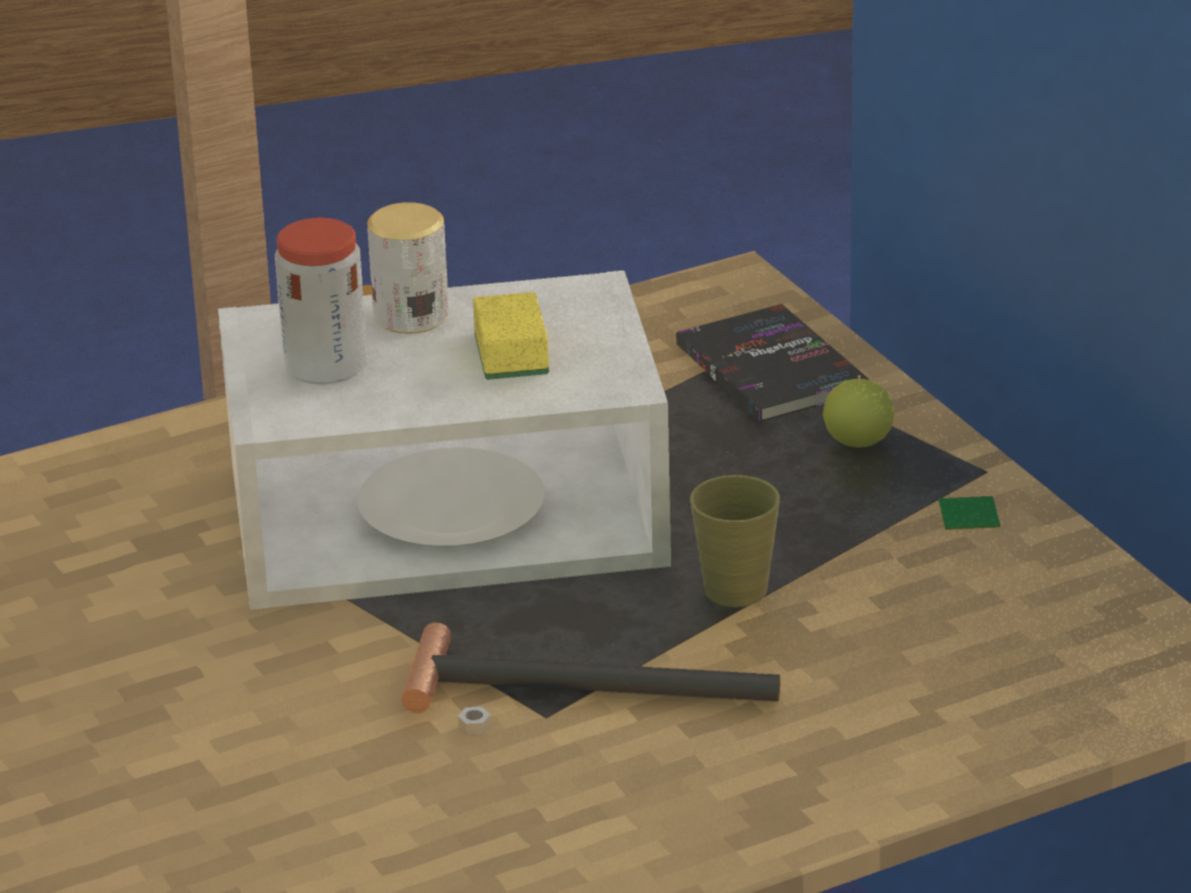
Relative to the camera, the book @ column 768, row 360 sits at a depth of 3.87 meters.
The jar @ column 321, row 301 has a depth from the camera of 3.46 meters.
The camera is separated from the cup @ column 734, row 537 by 3.44 meters.
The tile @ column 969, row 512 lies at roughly 3.63 meters from the camera.
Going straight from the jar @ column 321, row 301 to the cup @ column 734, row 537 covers 0.45 meters.
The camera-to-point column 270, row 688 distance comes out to 3.40 meters.
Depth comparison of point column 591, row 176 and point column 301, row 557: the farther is point column 591, row 176.
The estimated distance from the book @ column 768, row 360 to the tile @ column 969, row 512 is 0.35 meters.
